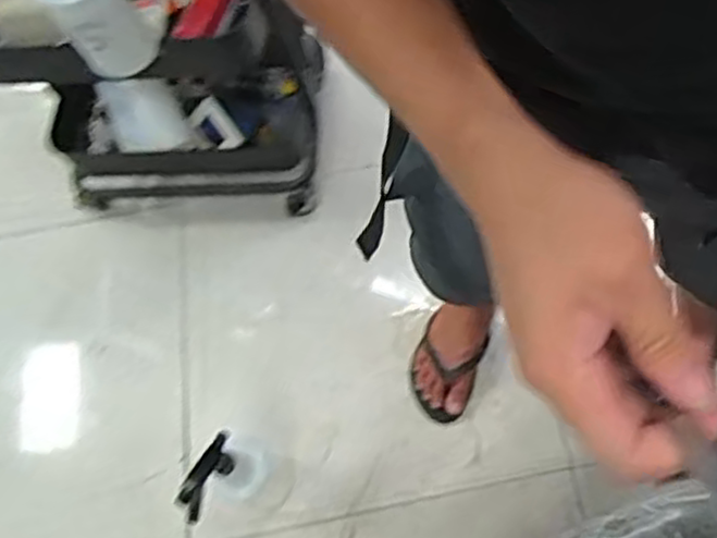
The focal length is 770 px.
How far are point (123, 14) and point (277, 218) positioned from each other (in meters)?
0.586

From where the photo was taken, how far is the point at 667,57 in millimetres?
354

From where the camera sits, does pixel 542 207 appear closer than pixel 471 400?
Yes

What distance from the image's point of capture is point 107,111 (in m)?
1.384

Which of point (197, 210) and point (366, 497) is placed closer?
point (366, 497)

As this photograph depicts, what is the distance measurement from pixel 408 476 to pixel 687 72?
1000 millimetres

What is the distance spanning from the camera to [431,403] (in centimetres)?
126.8

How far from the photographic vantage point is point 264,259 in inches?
56.37

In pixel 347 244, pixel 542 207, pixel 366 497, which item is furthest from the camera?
pixel 347 244

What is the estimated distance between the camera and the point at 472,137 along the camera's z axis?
304 millimetres

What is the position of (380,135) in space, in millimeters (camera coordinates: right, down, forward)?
(43, -260, 1485)

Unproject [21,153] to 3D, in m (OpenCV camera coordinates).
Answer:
(-0.683, -0.246, 1.680)

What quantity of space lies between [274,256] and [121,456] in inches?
15.91

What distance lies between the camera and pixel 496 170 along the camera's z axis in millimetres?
295

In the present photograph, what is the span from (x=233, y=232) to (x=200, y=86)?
0.274 metres

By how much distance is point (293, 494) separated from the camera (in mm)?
1280

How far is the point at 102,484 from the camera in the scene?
53.86 inches

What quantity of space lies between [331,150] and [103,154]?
0.385 m

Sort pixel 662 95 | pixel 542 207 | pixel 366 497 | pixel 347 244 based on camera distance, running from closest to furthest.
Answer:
pixel 542 207
pixel 662 95
pixel 366 497
pixel 347 244

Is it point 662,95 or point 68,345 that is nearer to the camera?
point 662,95

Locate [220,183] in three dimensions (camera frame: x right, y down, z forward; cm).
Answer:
(-24.1, -15.6, 141.1)

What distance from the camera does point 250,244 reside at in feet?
4.741

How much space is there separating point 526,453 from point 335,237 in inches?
19.59
